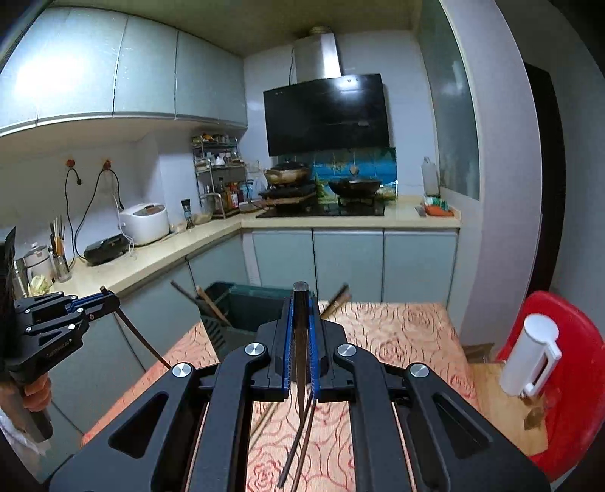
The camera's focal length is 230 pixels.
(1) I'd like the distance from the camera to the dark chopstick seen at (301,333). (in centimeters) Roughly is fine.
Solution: I'd say 12 centimeters.
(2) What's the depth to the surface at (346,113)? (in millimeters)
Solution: 1303 millimeters.
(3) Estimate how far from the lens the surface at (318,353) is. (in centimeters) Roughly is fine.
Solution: Approximately 8 centimeters.
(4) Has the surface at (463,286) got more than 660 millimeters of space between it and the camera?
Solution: yes
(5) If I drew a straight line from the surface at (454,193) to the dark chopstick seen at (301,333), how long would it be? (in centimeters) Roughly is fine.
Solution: My estimate is 123 centimeters.
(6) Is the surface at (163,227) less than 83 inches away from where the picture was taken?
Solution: yes
